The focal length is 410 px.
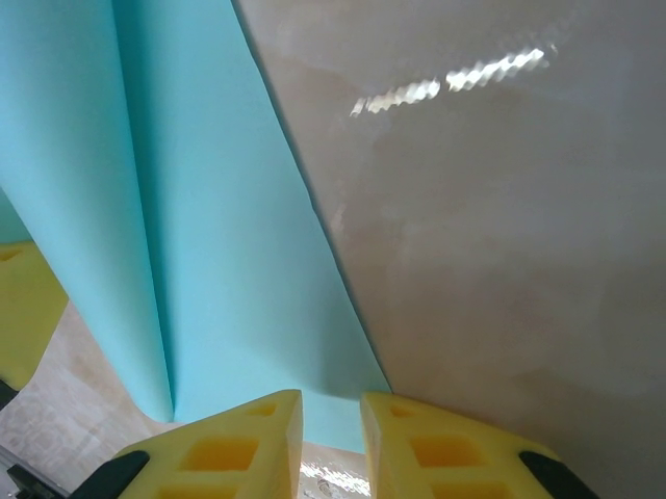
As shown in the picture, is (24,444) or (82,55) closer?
(82,55)

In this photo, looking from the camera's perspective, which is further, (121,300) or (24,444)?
(24,444)

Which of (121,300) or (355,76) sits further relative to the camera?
(121,300)

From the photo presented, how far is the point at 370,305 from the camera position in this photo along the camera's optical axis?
78 millimetres

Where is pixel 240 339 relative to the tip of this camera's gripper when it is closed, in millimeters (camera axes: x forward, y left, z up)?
(14, 25, 13)

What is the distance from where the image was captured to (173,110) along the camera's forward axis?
83 mm

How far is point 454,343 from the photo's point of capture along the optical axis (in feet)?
0.237

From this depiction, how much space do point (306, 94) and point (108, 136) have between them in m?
0.043

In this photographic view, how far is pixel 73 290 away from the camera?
0.102 meters

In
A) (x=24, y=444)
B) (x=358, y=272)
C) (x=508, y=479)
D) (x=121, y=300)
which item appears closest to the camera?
(x=508, y=479)

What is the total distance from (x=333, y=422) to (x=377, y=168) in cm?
6.6

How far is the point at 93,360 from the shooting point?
0.576 ft

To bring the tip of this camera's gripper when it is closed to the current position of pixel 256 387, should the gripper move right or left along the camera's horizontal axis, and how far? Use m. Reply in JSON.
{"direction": "left", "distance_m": 0.022}

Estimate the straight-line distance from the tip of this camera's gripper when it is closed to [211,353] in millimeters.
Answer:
44

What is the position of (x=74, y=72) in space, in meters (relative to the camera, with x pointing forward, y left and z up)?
(0.070, 0.045, 0.032)

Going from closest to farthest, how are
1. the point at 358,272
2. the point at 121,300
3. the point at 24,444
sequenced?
the point at 358,272, the point at 121,300, the point at 24,444

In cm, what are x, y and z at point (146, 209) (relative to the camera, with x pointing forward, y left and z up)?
(10.3, 4.7, 1.1)

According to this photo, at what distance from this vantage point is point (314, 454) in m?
0.113

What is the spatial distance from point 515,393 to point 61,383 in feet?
0.769

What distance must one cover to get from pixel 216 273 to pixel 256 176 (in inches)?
1.24

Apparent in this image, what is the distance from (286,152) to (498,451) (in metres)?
0.060

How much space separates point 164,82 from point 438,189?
5.8cm

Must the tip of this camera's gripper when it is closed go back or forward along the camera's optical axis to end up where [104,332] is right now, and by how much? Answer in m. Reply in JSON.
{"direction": "forward", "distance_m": 0.018}

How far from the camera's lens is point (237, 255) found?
3.66 inches

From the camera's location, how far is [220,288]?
102 millimetres

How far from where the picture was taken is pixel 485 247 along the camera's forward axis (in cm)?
6.2

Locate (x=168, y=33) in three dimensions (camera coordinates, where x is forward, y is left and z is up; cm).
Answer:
(7.5, 3.0, 4.1)
